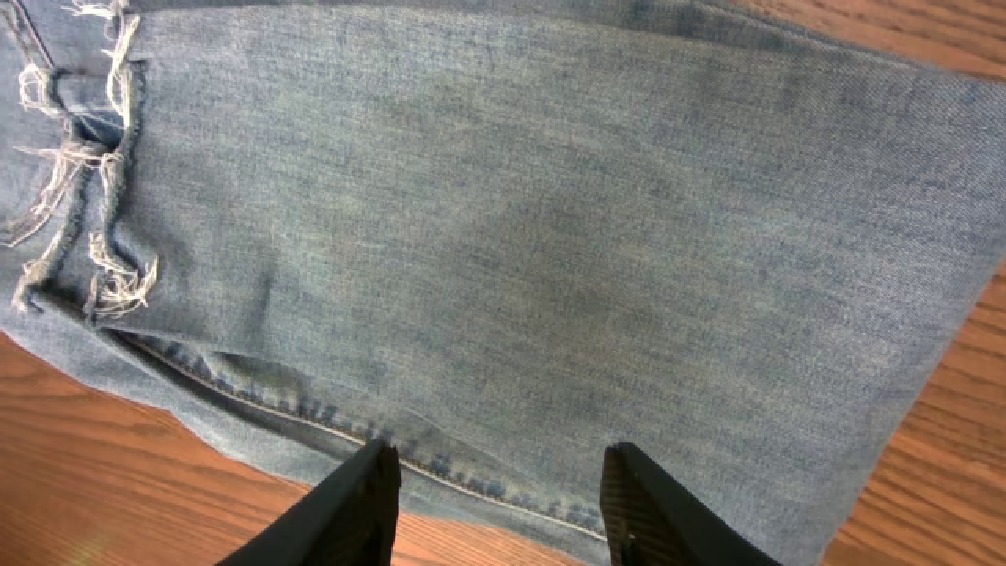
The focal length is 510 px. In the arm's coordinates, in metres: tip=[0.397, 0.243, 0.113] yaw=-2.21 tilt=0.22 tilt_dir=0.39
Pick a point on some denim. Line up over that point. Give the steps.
Denim: pixel (511, 235)
Spot straight below the gripper: (556, 278)
Offset right in the image ≈ -0.018 m
Offset up in the image ≈ 0.018 m
Image right, in the arm's axes = (cos(yaw), sin(yaw)) = (cos(-2.21), sin(-2.21)) = (-0.597, -0.803)
Image up, in the arm's axes = (-sin(yaw), cos(yaw)) = (0.803, -0.597)
Move = offset right * image right + offset up * image up = -0.018 * (-0.597, -0.803) + 0.018 * (0.803, -0.597) = (0.025, 0.004) m
Goal = tip + move = (0.397, 0.243) + (0.025, 0.004) = (0.422, 0.247) m
Distance to move = sqrt(0.025^2 + 0.004^2) = 0.025 m
Lined up already (within 0.02 m)? 0.025 >= 0.02, so no
